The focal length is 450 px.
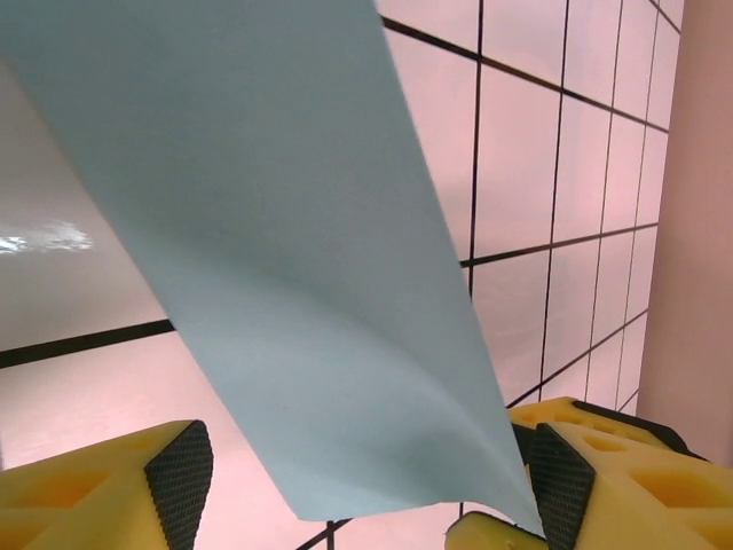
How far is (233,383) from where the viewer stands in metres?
0.143

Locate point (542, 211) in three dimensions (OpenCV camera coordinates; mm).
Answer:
(115, -43, 292)

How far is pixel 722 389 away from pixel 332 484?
548 mm

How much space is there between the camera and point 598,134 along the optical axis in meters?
0.346

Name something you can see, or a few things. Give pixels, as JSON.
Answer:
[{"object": "paper", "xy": [299, 228]}]

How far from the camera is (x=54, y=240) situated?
106 millimetres

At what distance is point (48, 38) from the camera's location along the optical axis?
3.95 inches

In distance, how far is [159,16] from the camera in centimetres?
11.1

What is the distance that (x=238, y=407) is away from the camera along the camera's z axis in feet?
0.483

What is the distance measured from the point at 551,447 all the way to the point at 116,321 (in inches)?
4.23

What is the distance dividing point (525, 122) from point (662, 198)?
36.3cm

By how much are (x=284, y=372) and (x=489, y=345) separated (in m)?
0.155

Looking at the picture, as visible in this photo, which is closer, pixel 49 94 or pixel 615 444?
pixel 615 444

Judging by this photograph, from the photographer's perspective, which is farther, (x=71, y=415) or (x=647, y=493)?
(x=71, y=415)

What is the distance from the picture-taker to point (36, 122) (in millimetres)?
101

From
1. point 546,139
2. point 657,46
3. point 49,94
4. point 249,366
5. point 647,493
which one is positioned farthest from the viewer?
point 657,46

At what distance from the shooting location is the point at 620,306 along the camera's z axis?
446mm

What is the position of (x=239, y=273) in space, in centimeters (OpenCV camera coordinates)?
(-3.6, -0.1, 13.1)
